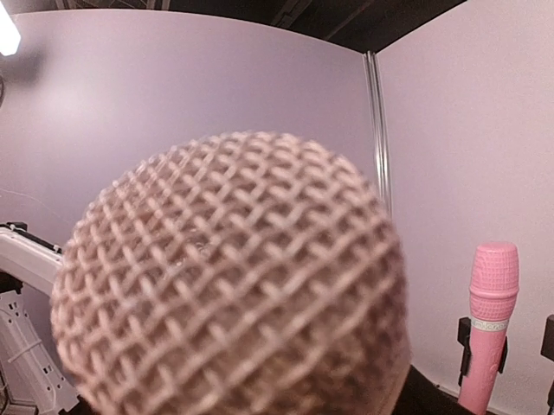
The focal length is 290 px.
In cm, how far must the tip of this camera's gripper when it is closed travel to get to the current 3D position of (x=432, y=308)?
69.7

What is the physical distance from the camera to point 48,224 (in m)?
0.47

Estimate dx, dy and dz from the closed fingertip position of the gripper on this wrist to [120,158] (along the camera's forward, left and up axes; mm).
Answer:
(446, 331, 151)

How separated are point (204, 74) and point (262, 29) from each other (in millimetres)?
212

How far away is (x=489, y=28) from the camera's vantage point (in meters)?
0.45

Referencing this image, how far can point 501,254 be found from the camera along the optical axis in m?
0.18

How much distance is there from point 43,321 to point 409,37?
1.12 m

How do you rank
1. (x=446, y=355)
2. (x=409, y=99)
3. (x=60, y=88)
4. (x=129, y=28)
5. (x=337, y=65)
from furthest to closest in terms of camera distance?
1. (x=337, y=65)
2. (x=409, y=99)
3. (x=446, y=355)
4. (x=129, y=28)
5. (x=60, y=88)

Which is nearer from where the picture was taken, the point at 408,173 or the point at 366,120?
the point at 408,173

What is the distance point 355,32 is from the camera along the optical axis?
2643 millimetres

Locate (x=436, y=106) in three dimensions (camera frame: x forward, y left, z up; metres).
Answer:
(0.628, -0.384, 0.244)

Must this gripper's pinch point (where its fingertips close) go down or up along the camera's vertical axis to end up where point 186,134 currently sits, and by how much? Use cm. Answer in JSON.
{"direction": "up", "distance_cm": 20.7}

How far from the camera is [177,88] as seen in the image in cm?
58.5

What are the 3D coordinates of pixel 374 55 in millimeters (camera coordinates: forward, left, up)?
(808, -292, 470)

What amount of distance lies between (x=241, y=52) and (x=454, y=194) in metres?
0.61

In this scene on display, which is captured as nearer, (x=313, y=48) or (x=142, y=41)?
(x=142, y=41)

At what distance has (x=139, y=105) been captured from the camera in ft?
1.81

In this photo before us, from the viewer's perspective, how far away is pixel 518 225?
0.45m

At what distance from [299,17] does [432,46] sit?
2.47 m

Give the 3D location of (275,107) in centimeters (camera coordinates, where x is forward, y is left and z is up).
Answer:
(68.1, 1.3, 23.6)

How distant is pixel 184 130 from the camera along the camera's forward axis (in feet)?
1.95

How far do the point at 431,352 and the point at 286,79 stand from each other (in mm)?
795

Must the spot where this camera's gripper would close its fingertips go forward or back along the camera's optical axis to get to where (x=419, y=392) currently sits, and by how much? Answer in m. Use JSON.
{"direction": "back", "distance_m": 0.033}

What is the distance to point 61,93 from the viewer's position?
47.8cm

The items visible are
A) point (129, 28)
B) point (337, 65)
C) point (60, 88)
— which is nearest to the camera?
point (60, 88)

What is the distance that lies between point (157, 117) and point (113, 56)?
0.19 meters

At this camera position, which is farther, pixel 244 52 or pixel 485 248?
pixel 244 52
